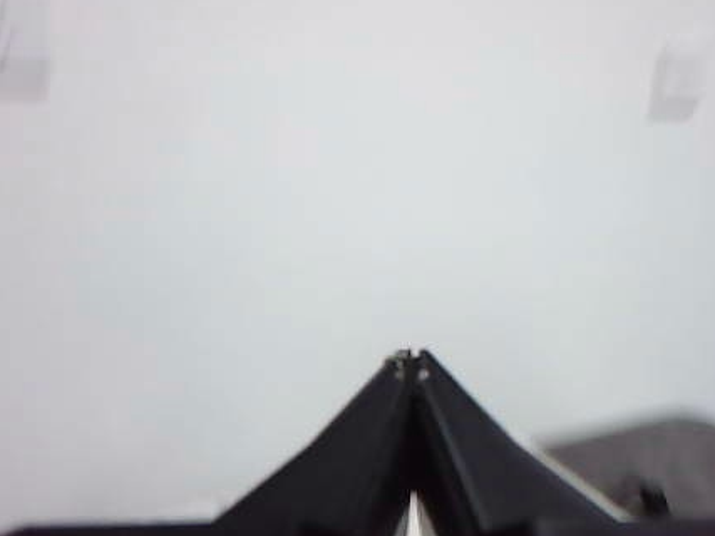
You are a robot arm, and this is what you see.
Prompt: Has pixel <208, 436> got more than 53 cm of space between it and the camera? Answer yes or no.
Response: yes

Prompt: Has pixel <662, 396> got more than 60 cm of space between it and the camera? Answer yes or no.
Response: yes

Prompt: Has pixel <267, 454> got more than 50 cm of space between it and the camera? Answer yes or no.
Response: yes

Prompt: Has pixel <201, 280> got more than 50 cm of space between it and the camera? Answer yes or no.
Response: yes

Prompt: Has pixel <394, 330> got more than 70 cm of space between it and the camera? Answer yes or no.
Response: yes

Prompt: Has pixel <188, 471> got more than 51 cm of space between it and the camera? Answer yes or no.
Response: yes

